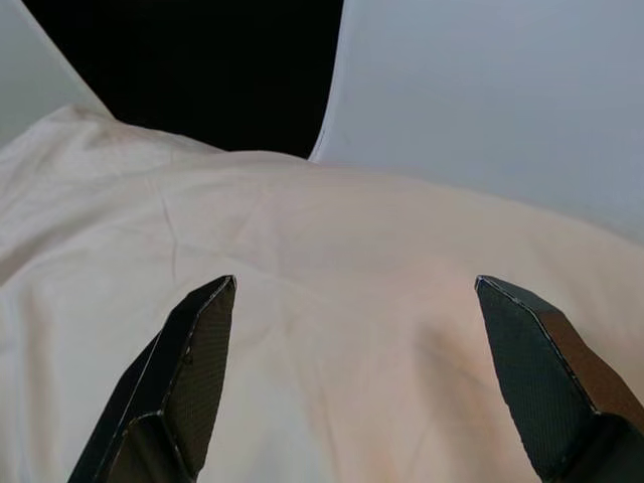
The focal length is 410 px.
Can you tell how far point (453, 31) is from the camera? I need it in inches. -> The camera is 13.7 inches from point (453, 31).
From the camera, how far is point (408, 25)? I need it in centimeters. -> Looks like 36.7 centimeters.
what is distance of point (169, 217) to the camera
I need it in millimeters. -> Somewhere near 255 millimeters.
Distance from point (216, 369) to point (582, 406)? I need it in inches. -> My estimate is 2.8 inches.
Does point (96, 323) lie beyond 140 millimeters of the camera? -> Yep
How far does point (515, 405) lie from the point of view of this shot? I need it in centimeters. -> Point (515, 405) sits about 9.0 centimeters away.
